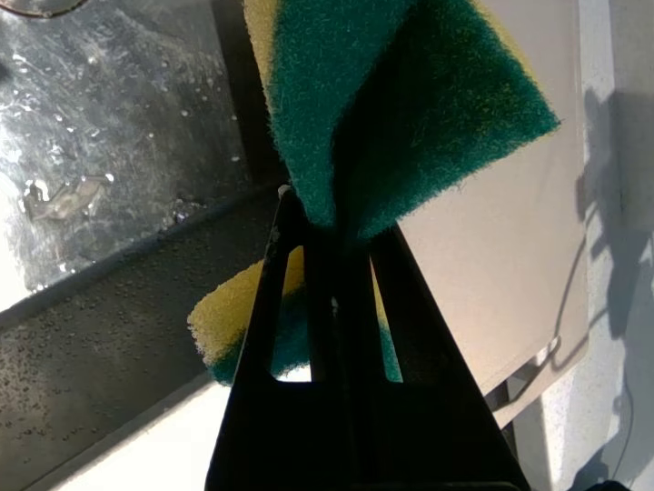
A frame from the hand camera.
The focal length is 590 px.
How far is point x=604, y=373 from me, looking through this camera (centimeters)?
67 cm
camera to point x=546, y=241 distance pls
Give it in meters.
0.53 m
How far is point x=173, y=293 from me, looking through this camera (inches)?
18 in
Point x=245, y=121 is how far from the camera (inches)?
23 in
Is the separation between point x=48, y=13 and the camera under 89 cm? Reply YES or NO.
YES
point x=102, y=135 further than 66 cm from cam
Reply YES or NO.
NO
